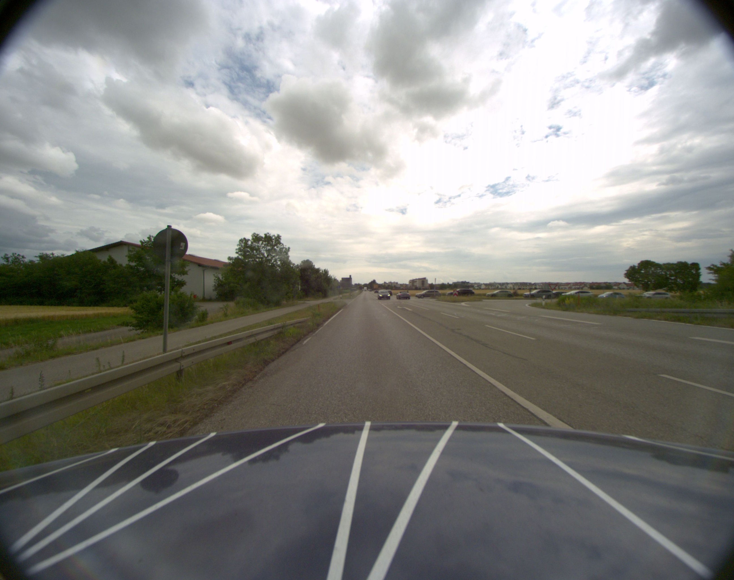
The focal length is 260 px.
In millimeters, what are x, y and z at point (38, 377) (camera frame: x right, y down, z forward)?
(-7489, 1931, 5859)

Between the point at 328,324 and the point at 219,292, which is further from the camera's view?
the point at 219,292

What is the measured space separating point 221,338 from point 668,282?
3273 inches

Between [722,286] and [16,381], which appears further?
[722,286]

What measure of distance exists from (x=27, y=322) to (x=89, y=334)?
598 cm

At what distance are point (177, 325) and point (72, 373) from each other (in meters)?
7.51

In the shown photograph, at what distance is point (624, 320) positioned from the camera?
11.6m

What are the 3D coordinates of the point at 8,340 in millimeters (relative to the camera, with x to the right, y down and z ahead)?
(-17265, 2261, 12354)

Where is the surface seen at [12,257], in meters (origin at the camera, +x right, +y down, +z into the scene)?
(-74.16, -7.37, 53.65)

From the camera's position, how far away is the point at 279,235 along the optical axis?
3060cm

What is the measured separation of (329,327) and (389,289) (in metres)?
54.0

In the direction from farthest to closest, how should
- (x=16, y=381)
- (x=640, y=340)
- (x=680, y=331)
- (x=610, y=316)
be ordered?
(x=610, y=316), (x=680, y=331), (x=640, y=340), (x=16, y=381)

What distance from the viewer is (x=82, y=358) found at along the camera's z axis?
298 inches

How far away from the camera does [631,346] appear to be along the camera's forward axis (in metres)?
6.74

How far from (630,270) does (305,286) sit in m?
70.3

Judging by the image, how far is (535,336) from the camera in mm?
8534

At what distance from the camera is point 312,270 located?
53.4m

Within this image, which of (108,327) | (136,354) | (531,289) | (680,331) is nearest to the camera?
(136,354)

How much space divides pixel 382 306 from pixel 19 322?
82.5 ft

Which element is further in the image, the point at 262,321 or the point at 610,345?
the point at 262,321

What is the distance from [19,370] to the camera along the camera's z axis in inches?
250

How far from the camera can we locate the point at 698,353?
588 cm

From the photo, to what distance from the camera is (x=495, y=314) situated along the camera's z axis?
1532 cm
